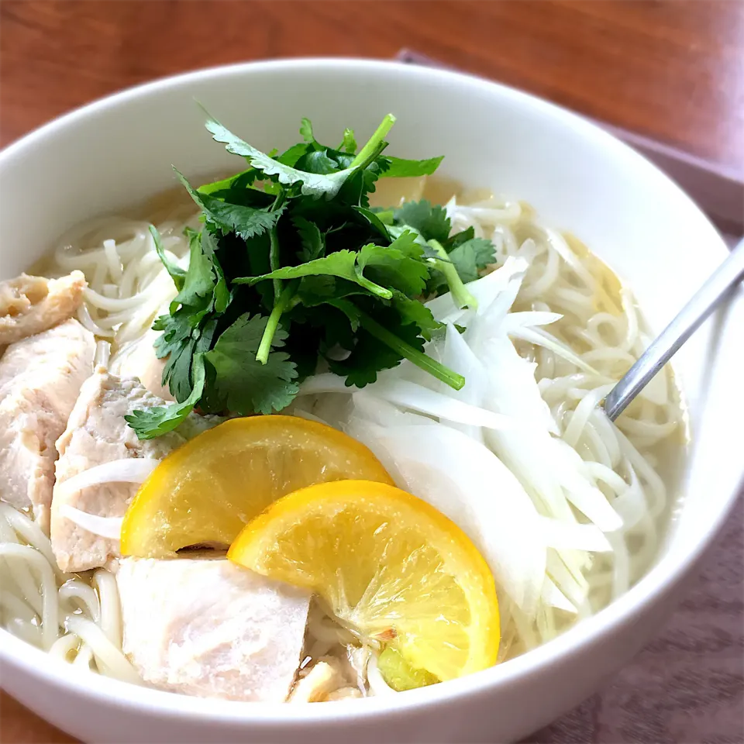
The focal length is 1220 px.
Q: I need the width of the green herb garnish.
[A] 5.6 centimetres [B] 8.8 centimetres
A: [B] 8.8 centimetres
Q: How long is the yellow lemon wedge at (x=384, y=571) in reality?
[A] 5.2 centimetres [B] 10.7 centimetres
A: [A] 5.2 centimetres
